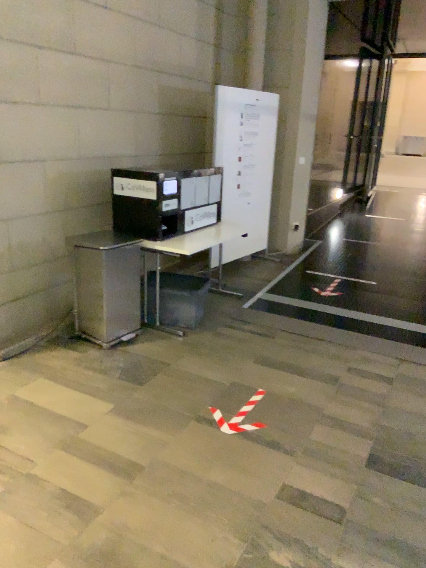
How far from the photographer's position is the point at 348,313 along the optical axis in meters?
4.21

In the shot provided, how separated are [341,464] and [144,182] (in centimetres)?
241

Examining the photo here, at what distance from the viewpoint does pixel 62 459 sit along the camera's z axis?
2.28 metres

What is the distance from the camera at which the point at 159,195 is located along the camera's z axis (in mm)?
3584

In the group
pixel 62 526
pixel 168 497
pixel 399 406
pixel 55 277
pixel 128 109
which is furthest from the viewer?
pixel 128 109

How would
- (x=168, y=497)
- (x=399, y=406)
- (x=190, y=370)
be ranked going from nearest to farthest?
(x=168, y=497), (x=399, y=406), (x=190, y=370)

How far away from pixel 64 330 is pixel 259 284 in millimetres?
1924

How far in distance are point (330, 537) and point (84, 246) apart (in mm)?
2368

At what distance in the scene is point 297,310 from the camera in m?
4.20

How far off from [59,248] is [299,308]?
6.94 feet

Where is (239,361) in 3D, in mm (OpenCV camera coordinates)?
(192, 587, 3326)

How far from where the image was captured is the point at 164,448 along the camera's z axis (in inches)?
94.3

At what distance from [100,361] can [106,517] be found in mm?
1384

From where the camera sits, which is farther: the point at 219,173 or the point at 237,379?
the point at 219,173

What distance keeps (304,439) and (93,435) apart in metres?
1.10

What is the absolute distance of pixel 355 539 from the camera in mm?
1908

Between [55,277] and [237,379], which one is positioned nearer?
[237,379]

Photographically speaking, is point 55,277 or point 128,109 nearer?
point 55,277

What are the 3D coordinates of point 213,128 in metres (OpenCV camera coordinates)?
(0.01, -1.52, 4.85)

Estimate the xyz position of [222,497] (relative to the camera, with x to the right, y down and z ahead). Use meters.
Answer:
(0.04, 0.97, 2.10)

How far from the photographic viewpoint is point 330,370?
325 cm

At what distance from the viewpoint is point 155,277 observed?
395 cm

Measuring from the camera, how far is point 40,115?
136 inches
